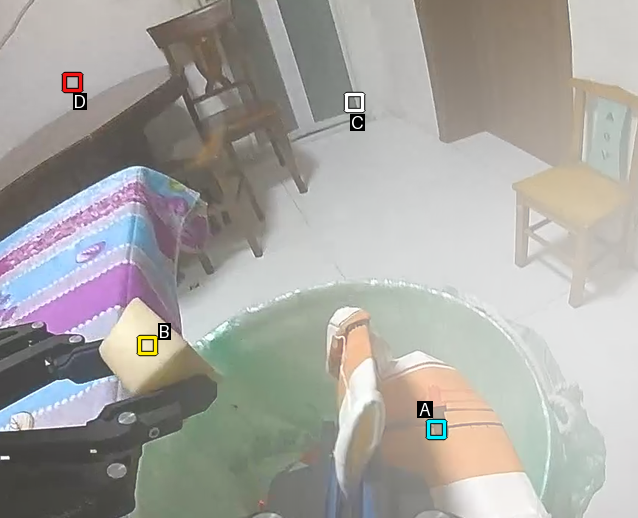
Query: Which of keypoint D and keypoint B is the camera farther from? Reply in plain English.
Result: Between keypoint D and keypoint B, the one lying at greater depth is keypoint D.
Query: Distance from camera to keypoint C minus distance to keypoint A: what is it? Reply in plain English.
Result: The camera's distance to keypoint C is greater than its distance to keypoint A by 2.37 m.
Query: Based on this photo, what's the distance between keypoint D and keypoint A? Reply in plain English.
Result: Taking depth into account, keypoint D and keypoint A are 2.41 m apart.
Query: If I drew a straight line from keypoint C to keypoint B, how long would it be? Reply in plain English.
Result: Keypoint C and keypoint B sit about 2.50 m from each other.
